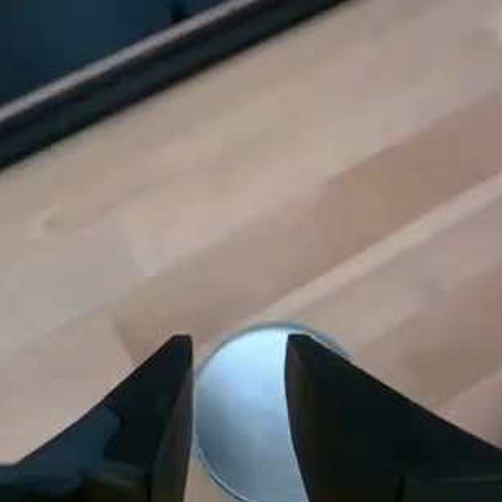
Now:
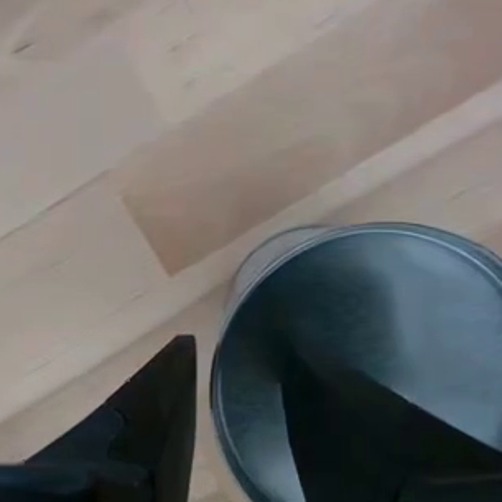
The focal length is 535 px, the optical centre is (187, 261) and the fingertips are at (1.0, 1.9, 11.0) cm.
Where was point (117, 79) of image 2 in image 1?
[113, 246]
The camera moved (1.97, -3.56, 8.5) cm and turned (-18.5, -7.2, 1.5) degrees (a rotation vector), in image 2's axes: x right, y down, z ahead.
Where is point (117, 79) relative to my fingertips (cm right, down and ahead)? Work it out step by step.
Match in image 1: (113, 246)
Lens distortion: small
With the camera's turn undone = (113, 246) rotated by (18.5, 7.2, -1.5) degrees = (176, 67)
Shift in x = 176 − 117 = 59 px
Pixels from centre = 176 − 187 = -11 px
Depth = (focal length × move right − pixels from centre × move ahead) / shift = (535 × 1.97 − (-11) × 8.5) / 59 = (1053.95 − (-93.5)) / 59 = 1147.45 / 59 = 19.4 cm
Right of the camera = (x − centre x) × depth / focal length = (117 − 187) × 19.4 / 535 = -2.5 cm
Down from the camera = (y − centre y) × depth / focal length = (79 − 261) × 19.4 / 535 = -6.6 cm
From the fingertips = (right, down, depth) − fingertips = (-2.5, -6.6, 19.4) − (1.0, 1.9, 11.0) = (-3.5, -8.5, 8.4) cm
Between the fingers? no
